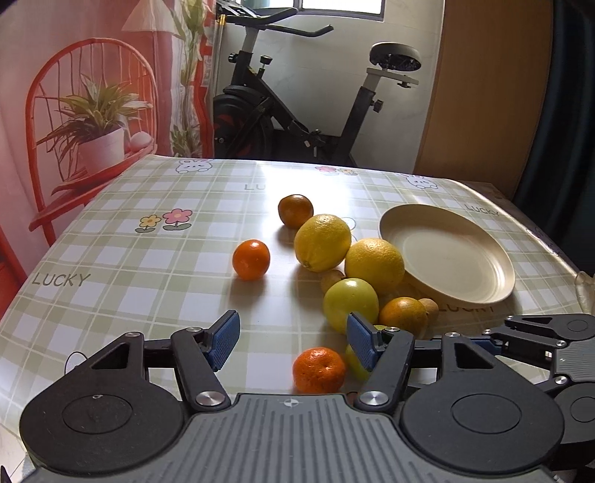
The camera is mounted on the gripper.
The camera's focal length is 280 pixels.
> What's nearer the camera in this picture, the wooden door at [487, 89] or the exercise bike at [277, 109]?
the wooden door
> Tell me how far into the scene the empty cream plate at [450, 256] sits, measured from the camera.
31.5cm
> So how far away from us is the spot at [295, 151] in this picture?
114.9cm
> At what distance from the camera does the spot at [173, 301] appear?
23.9cm
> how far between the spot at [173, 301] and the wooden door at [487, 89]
78.4cm
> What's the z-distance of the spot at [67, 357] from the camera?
17.1cm
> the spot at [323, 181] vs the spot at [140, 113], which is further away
the spot at [140, 113]
